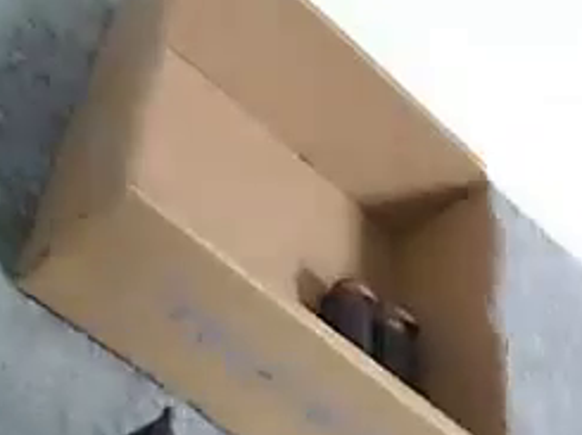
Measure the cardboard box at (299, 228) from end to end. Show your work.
Actual size ≈ 16.5 cm
Edges: (92, 84), (507, 374)
Size in the image = √((507 - 92)² + (374 - 84)²) = 506 px
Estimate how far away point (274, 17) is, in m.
0.383
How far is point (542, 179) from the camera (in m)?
0.556
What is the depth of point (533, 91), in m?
0.518
